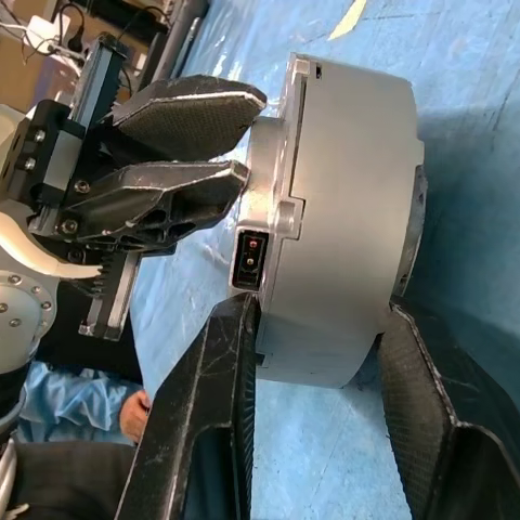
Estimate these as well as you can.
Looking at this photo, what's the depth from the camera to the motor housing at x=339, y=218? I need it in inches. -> 3 in
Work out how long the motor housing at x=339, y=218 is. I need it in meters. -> 0.08 m
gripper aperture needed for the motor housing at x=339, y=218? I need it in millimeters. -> 39 mm
